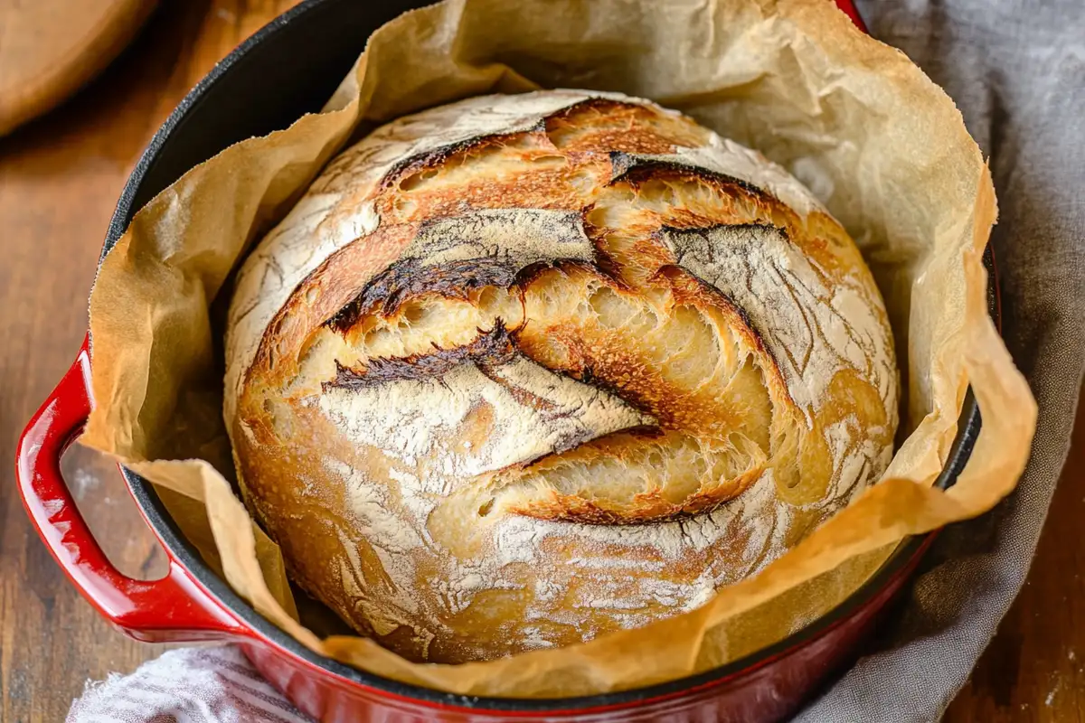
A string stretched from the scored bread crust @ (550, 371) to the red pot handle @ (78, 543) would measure 0.152 metres.
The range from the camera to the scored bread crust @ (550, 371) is 0.519 metres.
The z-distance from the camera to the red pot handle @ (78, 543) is 0.512 metres.
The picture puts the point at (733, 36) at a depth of 0.598 metres.
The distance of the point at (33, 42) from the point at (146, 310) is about 0.216 metres.
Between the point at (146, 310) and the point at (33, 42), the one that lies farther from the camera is the point at (33, 42).
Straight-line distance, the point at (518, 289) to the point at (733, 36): 0.142 metres.
